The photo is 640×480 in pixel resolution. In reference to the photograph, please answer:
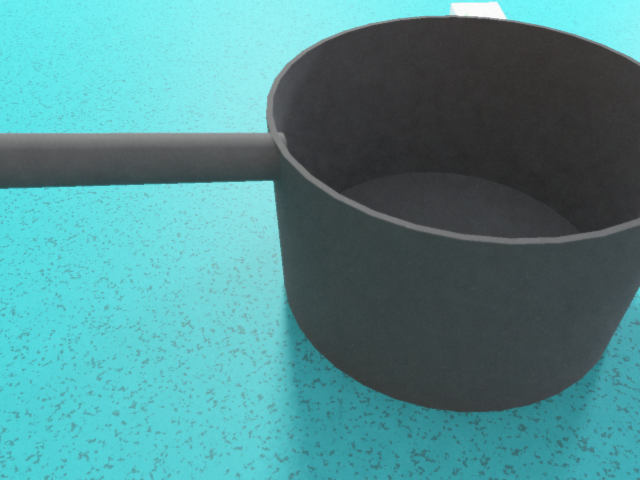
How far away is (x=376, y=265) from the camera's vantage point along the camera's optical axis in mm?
248

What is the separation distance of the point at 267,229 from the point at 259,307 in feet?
0.219

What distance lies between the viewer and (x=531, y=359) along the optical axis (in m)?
0.272

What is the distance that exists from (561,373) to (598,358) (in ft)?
0.123

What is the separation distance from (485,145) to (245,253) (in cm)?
17.6

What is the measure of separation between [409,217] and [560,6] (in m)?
0.404

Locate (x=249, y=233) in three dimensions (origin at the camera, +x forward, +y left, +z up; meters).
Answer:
(0.397, 0.045, 0.004)

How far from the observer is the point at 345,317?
285 millimetres

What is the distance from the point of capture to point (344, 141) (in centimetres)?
39.6

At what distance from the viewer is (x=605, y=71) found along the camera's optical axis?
0.337m

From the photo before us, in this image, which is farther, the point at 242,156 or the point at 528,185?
the point at 528,185

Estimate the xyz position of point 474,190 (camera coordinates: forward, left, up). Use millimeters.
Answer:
(421, -106, 34)

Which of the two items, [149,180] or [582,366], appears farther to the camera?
[582,366]

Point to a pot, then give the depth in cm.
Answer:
(431, 161), 43.1 cm

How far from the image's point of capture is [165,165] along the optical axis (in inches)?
10.02

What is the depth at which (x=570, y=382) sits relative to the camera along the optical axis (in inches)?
12.03

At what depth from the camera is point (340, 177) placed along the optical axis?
16.21 inches
